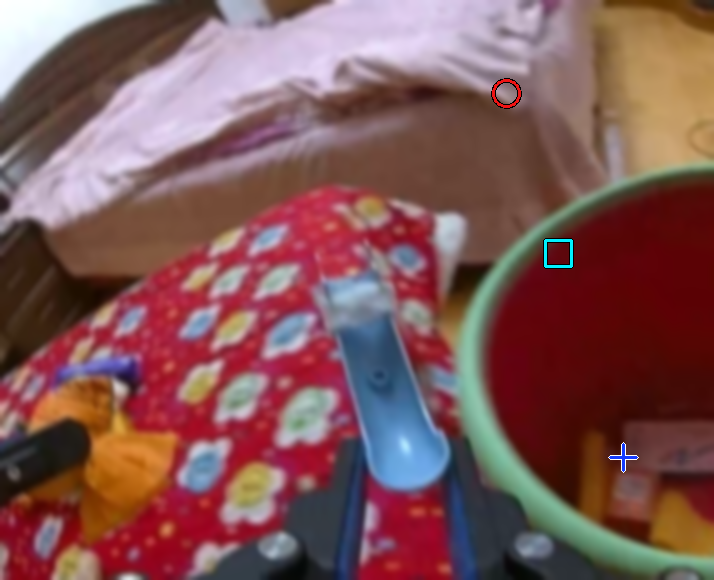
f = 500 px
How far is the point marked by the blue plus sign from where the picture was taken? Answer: 0.368 metres
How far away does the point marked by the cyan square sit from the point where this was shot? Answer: 0.284 metres
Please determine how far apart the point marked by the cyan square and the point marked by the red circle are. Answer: 0.552 metres
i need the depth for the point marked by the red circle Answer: 0.735 metres
